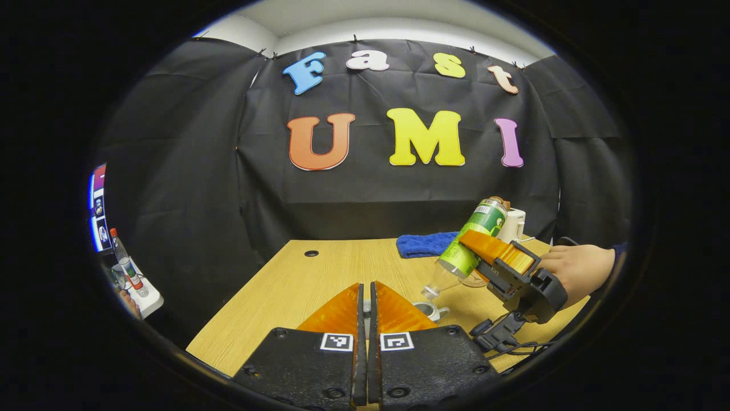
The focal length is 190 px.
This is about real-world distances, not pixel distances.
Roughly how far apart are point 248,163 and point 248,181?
0.099 metres

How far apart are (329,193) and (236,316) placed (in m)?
0.602

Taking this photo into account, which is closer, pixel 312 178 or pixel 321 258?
pixel 321 258

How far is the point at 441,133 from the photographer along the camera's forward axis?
676mm

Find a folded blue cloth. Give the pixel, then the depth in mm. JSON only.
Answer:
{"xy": [425, 244], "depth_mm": 604}

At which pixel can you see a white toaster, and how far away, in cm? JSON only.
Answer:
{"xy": [513, 224], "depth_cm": 46.8}

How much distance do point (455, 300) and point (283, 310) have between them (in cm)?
37.4

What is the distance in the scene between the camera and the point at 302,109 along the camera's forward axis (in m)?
0.709

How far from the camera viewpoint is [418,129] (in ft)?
2.248

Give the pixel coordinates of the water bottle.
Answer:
[482, 220]

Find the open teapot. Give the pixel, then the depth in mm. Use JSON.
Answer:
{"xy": [429, 311], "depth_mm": 254}

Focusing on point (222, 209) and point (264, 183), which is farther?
point (264, 183)

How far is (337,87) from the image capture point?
688mm

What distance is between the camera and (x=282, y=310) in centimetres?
29.9

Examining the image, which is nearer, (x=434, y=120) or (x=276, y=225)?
(x=434, y=120)

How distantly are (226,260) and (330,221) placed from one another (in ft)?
1.736

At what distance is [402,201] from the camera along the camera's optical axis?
2.346 feet

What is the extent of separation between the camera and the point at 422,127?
0.683m

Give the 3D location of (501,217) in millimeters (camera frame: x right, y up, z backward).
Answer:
(188, -12, -195)

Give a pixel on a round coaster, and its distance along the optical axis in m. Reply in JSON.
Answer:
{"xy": [472, 279], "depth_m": 0.380}

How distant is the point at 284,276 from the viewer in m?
0.450

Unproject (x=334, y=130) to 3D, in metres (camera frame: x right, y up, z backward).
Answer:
(-0.126, 0.396, -0.723)

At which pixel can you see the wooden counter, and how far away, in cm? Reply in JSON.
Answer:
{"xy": [319, 279], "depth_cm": 44.8}
